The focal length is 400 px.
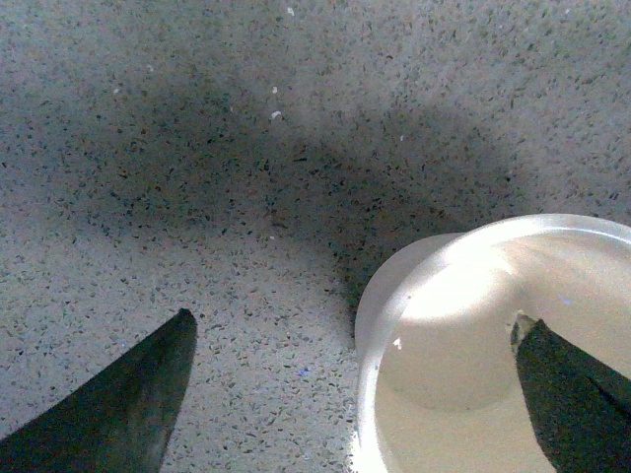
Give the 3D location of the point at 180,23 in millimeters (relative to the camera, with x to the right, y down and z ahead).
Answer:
(-63, -102, 182)

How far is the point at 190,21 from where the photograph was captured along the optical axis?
18.2cm

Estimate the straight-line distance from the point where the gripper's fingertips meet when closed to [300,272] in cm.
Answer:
8.3

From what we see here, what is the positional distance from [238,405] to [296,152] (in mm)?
122

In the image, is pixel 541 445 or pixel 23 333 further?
pixel 23 333

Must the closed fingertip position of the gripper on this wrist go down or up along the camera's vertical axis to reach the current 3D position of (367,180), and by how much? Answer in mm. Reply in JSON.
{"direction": "up", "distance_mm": 49}

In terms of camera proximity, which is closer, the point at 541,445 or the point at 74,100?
the point at 541,445

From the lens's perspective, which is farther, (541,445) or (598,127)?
(598,127)

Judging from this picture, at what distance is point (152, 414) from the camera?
0.08 metres

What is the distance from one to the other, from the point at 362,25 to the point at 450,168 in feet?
0.25

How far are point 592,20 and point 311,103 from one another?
132 mm

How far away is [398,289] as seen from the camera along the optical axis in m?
0.10

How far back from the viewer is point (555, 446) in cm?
8.4

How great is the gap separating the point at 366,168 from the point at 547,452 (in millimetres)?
125

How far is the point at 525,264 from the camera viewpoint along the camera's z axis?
17.1 centimetres

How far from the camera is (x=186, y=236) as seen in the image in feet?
0.60

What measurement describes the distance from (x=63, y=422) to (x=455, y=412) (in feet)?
0.53

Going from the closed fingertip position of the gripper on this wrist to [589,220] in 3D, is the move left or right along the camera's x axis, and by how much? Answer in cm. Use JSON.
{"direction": "right", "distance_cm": 5.8}

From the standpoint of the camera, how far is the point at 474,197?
177 millimetres

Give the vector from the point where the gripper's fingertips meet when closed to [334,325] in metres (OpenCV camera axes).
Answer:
(0.000, 0.017, 0.082)

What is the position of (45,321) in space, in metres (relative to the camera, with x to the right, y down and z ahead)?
(-0.129, 0.038, 0.186)

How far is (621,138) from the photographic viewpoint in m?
0.17

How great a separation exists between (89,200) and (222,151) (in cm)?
6.7

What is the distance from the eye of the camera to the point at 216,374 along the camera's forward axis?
0.19 meters

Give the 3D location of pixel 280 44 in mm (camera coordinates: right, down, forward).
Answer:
(-16, -91, 180)
